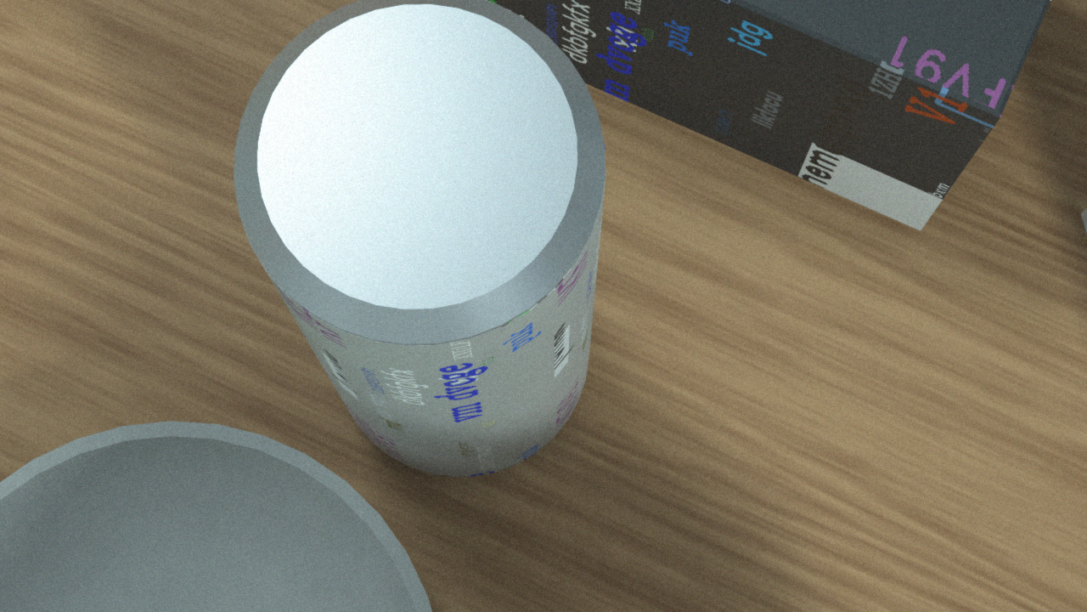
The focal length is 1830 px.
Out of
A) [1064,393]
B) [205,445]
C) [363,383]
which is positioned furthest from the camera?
[1064,393]

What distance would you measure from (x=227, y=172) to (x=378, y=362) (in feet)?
0.46

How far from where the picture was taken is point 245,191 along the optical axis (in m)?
0.26

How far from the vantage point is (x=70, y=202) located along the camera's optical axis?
395mm

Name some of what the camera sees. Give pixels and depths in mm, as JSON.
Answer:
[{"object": "can", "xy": [431, 223], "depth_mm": 254}]

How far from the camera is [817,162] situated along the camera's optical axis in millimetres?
382

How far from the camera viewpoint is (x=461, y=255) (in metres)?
0.25

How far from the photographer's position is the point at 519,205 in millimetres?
255

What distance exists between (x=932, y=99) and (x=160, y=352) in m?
0.17

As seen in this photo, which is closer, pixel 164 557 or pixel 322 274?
pixel 322 274

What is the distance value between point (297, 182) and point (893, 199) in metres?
0.17

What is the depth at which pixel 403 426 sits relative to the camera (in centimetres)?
32.4

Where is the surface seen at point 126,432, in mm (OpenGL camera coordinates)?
(-82, -25, -358)

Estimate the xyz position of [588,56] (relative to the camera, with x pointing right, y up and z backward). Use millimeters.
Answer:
(10, 52, -384)

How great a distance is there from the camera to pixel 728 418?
38.3 cm

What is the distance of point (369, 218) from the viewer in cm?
25.4

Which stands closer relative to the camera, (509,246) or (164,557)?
(509,246)

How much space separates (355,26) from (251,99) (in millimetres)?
18
